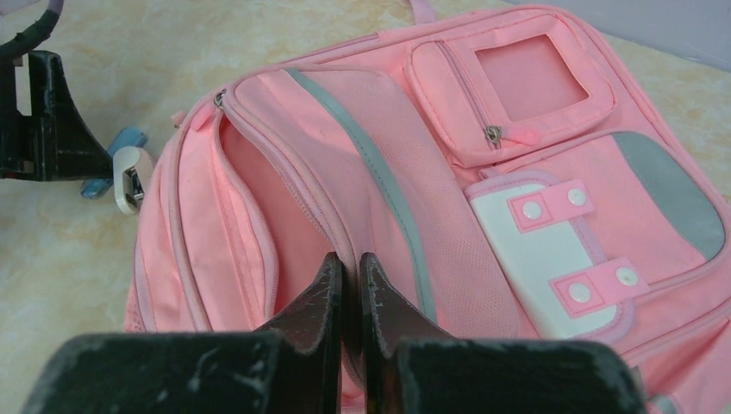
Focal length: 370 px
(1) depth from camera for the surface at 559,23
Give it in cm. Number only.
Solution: 30.2
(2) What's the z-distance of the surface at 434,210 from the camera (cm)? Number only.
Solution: 21.6
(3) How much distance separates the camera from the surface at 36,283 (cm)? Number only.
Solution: 33.5
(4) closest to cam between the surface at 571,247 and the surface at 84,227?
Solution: surface at 571,247
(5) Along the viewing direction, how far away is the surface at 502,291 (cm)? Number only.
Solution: 20.5
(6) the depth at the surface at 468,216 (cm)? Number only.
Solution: 21.8
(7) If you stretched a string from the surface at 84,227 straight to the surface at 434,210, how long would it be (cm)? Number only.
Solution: 34.3
